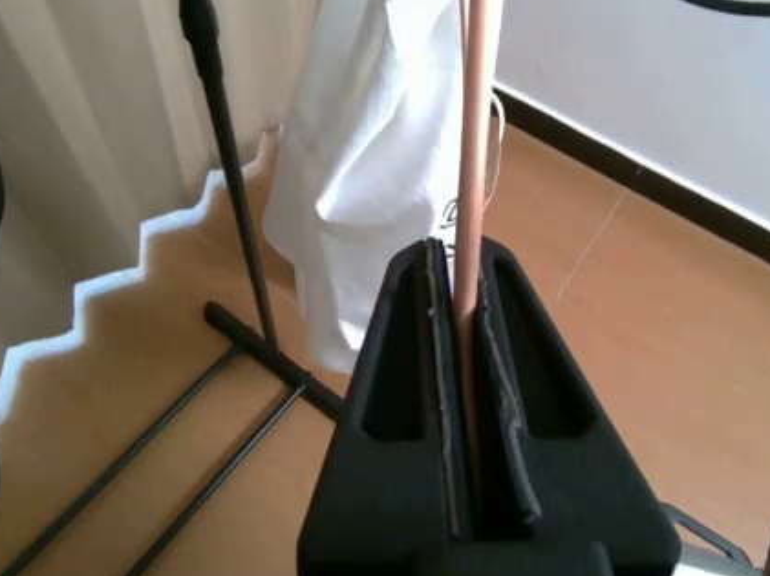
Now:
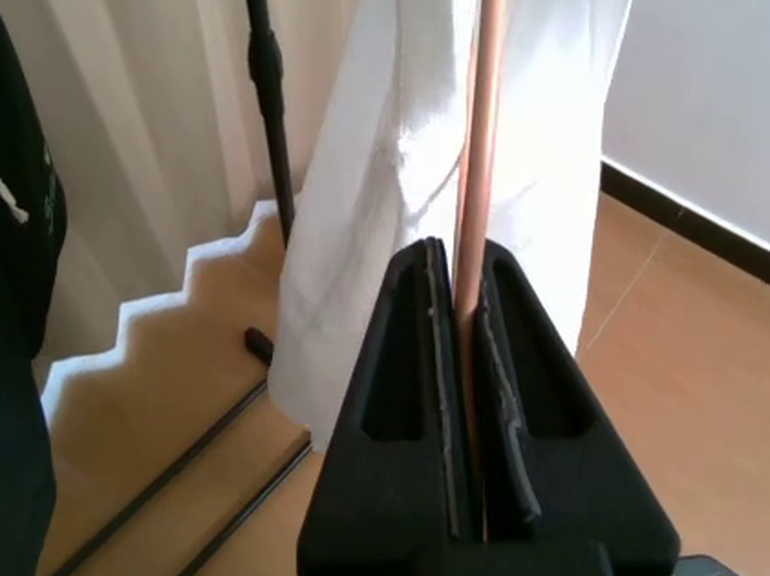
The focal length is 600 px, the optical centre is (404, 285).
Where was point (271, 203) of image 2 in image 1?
[220, 173]
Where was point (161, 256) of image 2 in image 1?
[114, 233]
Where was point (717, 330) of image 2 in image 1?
[675, 285]
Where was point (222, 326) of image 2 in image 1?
[181, 300]
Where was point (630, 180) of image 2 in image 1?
[587, 139]
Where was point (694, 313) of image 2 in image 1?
[652, 270]
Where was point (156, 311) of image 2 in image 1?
[112, 289]
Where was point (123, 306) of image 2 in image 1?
[77, 286]
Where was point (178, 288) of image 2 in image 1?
[134, 263]
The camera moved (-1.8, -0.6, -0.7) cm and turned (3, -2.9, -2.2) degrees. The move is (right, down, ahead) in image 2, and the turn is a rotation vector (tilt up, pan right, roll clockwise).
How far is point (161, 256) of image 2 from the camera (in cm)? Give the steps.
Same point in image 1: (114, 233)
Lens distortion: small
Without the rotation = (114, 233) rotated by (-3, 2.9, 2.2) degrees = (153, 255)
Parallax in x = 153 - 161 = -8 px, too small to triangulate
Estimated depth ≈ 118.1 cm
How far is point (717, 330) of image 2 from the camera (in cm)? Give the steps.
Same point in image 1: (675, 285)
Lens distortion: small
Without the rotation = (675, 285) rotated by (-3, 2.9, 2.2) degrees = (712, 328)
Parallax in x = 712 - 717 = -5 px, too small to triangulate
Estimated depth ≈ 139.0 cm
